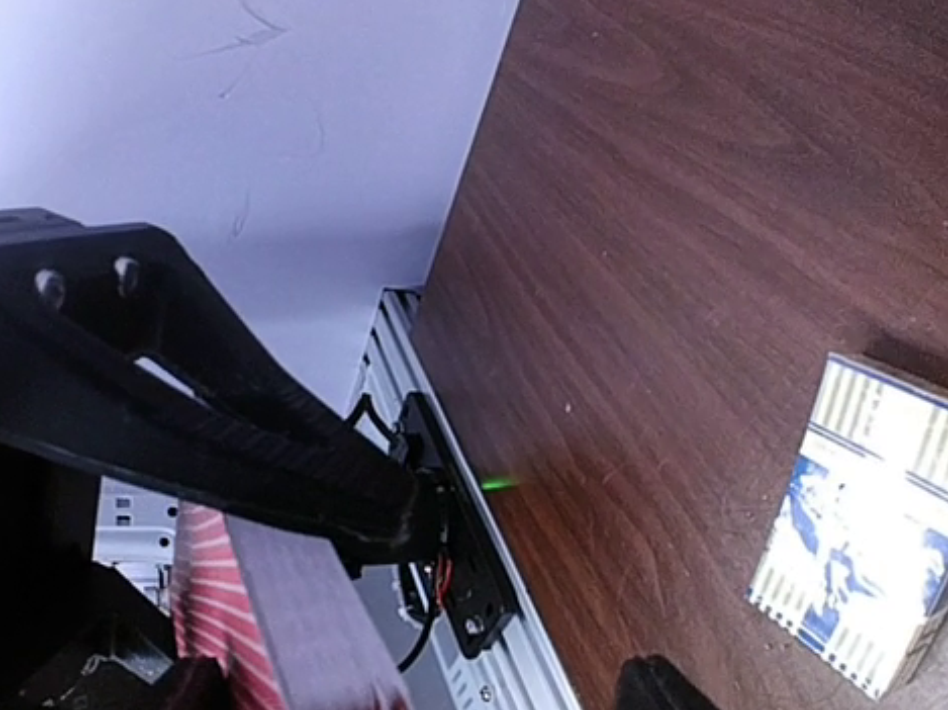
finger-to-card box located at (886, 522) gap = 6.0in
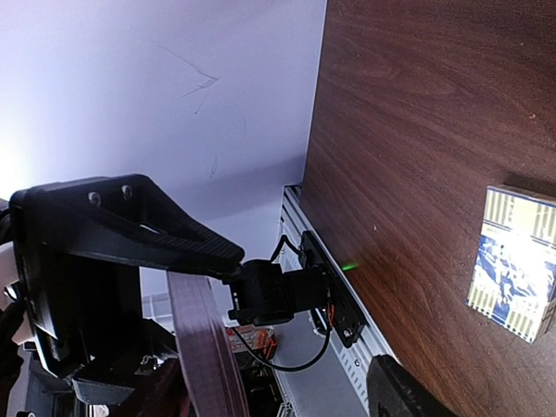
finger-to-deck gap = 1.2in
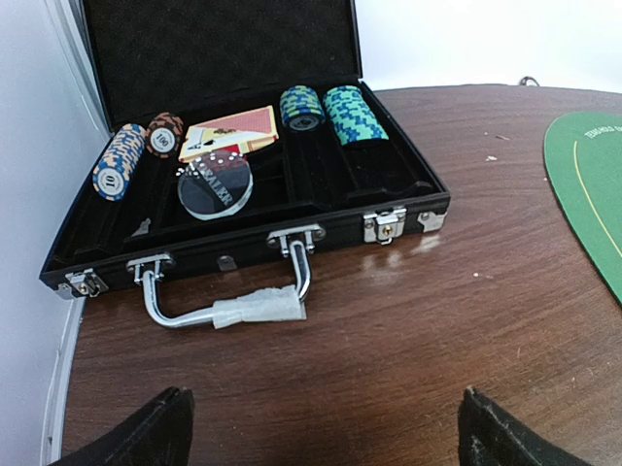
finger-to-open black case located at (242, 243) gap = 4.8in
